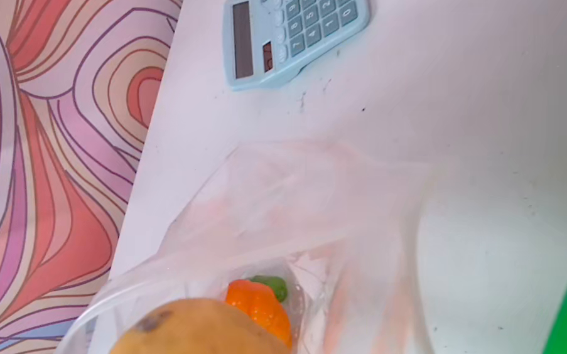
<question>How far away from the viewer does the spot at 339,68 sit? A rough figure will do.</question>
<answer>41 cm.</answer>
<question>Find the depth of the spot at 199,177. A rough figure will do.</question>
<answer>Close to 51 cm.</answer>
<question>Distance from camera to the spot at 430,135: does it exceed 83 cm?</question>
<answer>no</answer>
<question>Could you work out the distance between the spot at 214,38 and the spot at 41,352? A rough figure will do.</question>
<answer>Estimated: 52 cm.</answer>
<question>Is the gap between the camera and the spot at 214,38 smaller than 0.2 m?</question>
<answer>no</answer>
